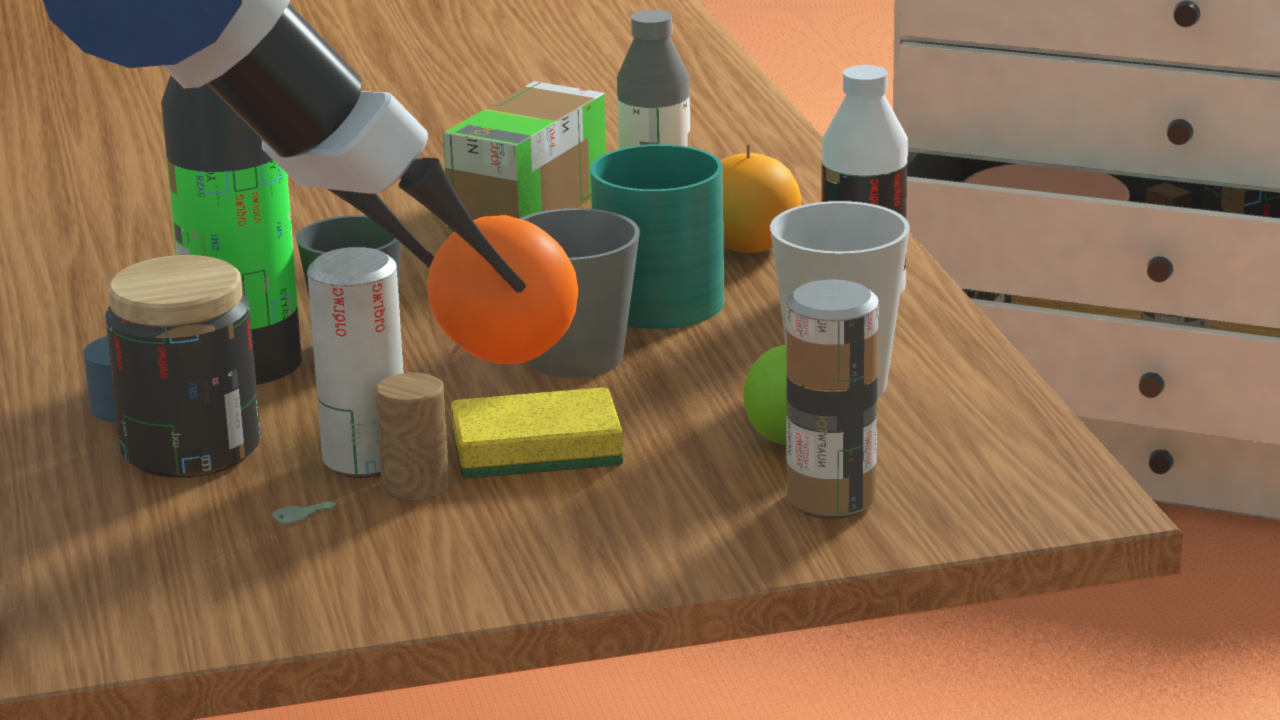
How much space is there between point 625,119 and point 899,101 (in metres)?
1.05

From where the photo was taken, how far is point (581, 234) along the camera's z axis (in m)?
1.90

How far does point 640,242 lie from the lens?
1912 mm

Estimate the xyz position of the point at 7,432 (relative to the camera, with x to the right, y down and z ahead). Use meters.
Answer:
(-0.402, 0.046, 1.814)

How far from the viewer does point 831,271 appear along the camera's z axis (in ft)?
5.80

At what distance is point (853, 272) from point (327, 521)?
0.36 metres

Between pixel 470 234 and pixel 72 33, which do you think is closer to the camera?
pixel 72 33

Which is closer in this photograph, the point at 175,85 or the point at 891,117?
the point at 175,85

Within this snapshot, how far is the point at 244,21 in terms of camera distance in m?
1.44

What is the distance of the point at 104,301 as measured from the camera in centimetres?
200.3

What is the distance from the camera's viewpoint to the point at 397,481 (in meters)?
1.71

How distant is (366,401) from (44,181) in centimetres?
61.0

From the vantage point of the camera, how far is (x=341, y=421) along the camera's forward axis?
1.73m

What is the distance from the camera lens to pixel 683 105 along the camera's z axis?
2.09 m

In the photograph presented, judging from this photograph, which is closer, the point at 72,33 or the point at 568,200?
the point at 72,33

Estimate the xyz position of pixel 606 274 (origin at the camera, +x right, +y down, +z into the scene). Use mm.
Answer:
(-22, -55, 1833)

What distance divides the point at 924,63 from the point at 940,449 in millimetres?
1366
